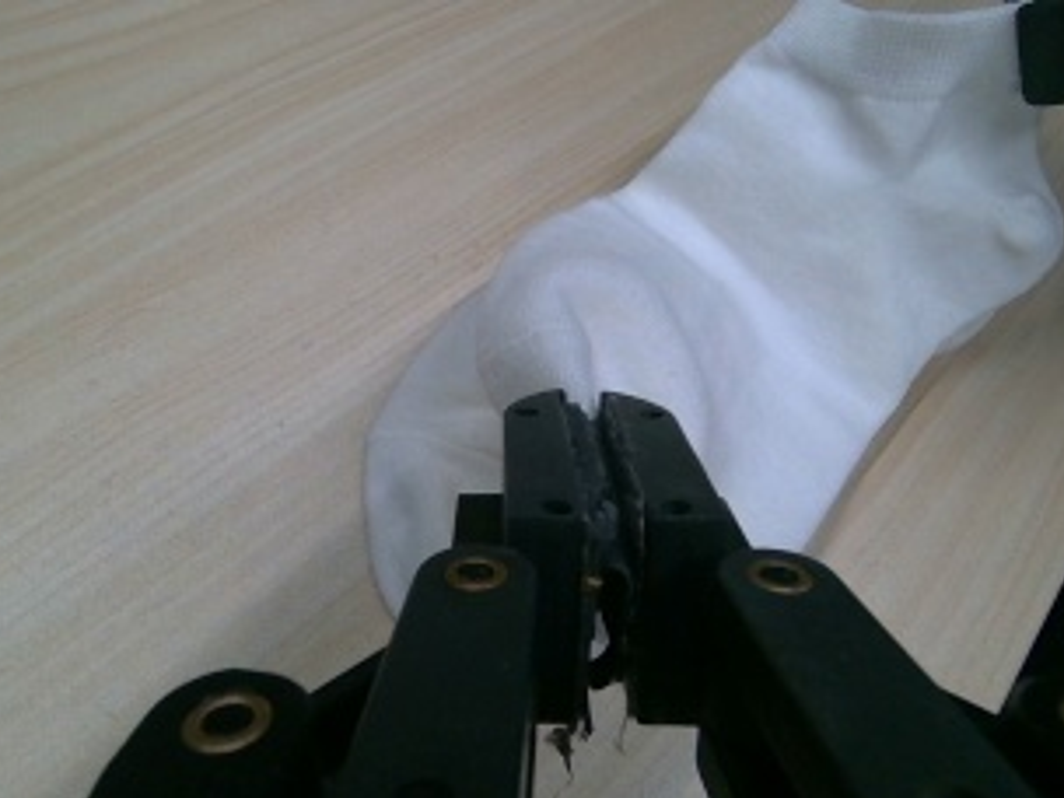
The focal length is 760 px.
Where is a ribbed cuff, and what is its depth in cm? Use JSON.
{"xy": [890, 54], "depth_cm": 16.2}
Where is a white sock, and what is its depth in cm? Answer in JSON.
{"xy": [747, 292], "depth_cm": 18.0}
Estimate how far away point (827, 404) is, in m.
0.17
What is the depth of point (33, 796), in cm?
11.3
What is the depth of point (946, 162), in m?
0.18
